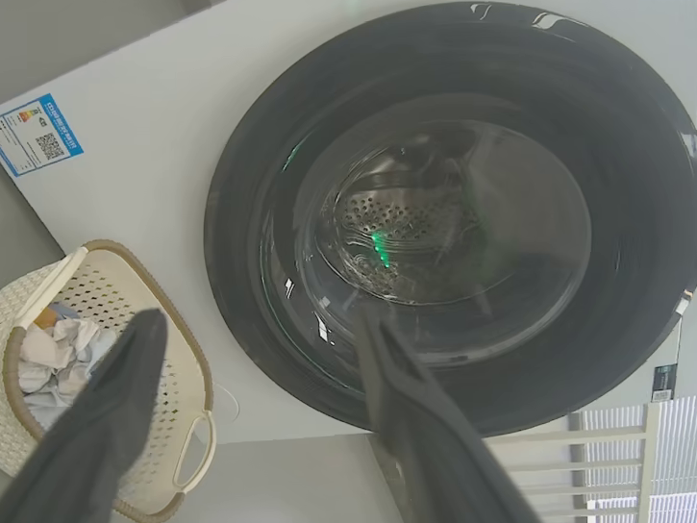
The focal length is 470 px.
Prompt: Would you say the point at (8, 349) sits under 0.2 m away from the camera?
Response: No

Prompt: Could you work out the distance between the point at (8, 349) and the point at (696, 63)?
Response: 0.596 m

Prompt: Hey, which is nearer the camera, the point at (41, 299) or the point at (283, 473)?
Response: The point at (41, 299)

